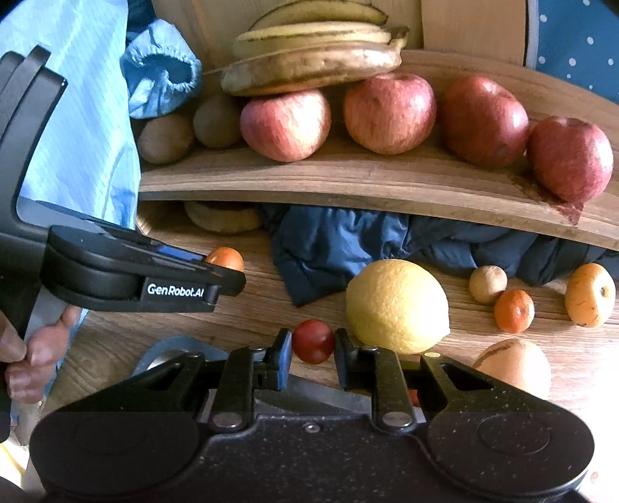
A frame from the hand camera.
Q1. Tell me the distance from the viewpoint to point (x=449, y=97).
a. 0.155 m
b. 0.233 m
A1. a

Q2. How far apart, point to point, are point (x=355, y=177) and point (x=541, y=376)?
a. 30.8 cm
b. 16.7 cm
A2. b

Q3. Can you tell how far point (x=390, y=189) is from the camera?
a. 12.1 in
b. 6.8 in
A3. b

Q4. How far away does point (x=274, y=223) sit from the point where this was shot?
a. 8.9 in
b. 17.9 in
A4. a

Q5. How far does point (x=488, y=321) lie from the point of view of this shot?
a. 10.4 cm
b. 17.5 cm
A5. b

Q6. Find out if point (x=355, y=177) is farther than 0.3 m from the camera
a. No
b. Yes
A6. a

